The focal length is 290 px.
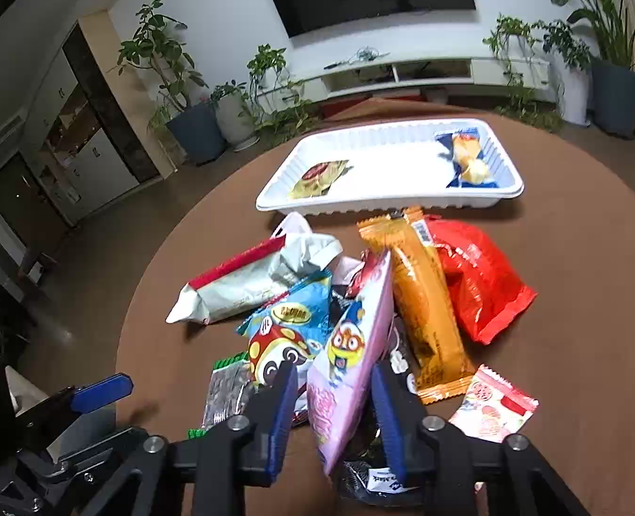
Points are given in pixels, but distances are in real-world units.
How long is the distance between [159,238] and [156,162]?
1.36m

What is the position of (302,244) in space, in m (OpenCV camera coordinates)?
(-0.011, -0.010, 0.204)

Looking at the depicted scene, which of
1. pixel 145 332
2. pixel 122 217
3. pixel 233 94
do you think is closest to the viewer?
pixel 145 332

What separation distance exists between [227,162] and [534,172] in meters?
2.25

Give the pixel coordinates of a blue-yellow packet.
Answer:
[468, 160]

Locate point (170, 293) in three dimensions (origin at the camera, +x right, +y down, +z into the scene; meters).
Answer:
(-0.182, 0.039, 0.323)

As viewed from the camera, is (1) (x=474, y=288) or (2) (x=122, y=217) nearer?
(1) (x=474, y=288)

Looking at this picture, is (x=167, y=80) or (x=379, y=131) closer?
(x=379, y=131)

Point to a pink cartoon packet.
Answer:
[355,360]

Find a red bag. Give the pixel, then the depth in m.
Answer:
(477, 275), 0.155 m

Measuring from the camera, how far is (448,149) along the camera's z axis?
31.0 centimetres

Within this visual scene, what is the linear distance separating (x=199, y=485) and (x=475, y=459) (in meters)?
0.07

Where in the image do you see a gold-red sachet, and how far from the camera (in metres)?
[317,179], 0.368 metres

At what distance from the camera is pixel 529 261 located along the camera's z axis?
8.17 inches

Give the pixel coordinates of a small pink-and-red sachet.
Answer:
[496, 407]

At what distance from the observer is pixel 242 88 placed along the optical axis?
198.6 centimetres

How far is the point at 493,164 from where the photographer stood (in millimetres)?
281

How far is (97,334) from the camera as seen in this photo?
1312 millimetres

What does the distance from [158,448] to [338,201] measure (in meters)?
0.26

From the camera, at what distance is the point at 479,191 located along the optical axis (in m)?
0.23

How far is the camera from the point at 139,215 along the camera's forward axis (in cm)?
225.1

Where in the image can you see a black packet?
(379, 482)

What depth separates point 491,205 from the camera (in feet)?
0.88
